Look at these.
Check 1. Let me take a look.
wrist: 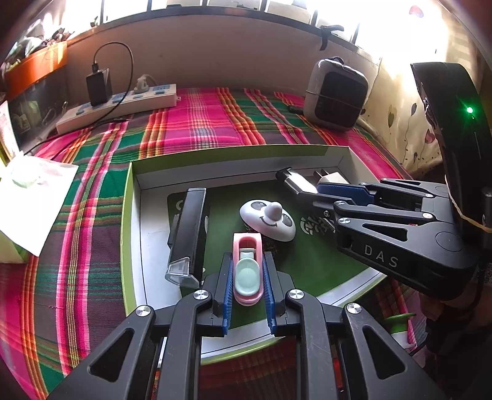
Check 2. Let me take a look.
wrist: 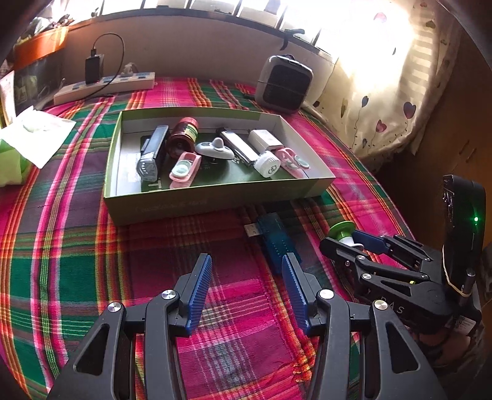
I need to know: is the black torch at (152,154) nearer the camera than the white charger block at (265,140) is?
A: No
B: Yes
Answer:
B: Yes
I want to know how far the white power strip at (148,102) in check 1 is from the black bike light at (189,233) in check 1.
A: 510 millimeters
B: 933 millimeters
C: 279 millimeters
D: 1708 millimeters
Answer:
C: 279 millimeters
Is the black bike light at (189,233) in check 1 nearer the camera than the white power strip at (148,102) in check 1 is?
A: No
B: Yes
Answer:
B: Yes
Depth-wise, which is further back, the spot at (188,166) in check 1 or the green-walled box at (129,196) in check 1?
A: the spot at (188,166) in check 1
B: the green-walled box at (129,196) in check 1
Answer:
A: the spot at (188,166) in check 1
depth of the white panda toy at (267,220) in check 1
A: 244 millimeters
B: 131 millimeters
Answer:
B: 131 millimeters
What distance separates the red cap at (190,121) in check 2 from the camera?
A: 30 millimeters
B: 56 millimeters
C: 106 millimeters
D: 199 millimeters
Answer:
D: 199 millimeters
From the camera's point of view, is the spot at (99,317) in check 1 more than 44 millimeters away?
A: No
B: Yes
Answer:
B: Yes
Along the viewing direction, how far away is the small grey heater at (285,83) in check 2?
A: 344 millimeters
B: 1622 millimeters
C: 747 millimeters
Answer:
A: 344 millimeters
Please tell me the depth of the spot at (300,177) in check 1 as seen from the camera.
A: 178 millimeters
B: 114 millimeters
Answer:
A: 178 millimeters
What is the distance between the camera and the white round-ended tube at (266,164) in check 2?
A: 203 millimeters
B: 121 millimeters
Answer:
A: 203 millimeters
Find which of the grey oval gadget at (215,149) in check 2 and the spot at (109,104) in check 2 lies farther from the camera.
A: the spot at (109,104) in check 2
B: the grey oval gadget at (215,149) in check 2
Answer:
A: the spot at (109,104) in check 2
